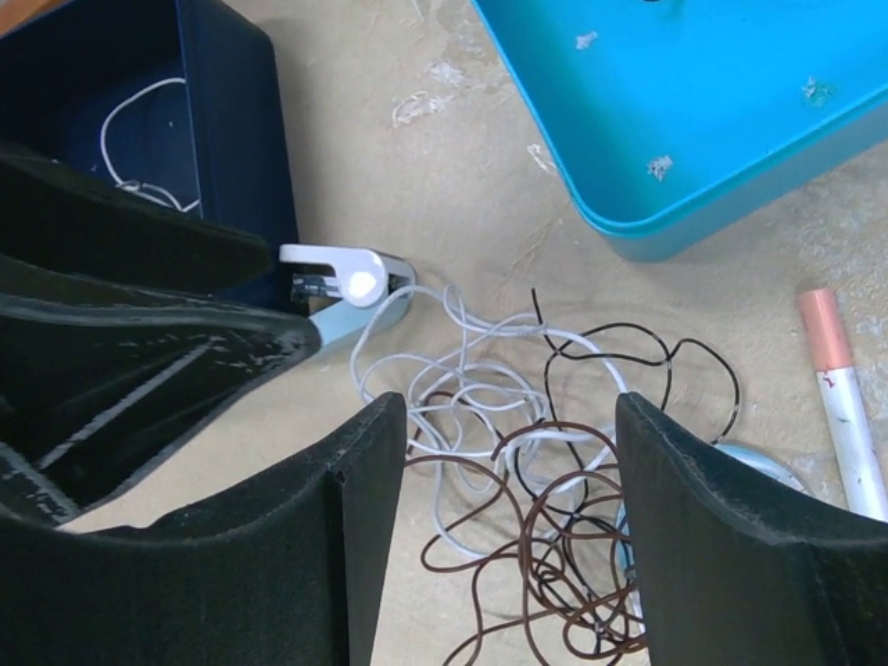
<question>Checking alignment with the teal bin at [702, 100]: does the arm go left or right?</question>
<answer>right</answer>
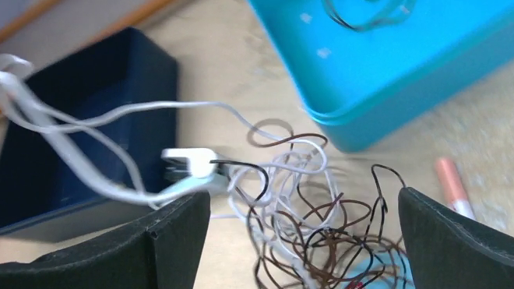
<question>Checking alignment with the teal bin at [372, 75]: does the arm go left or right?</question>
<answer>right</answer>
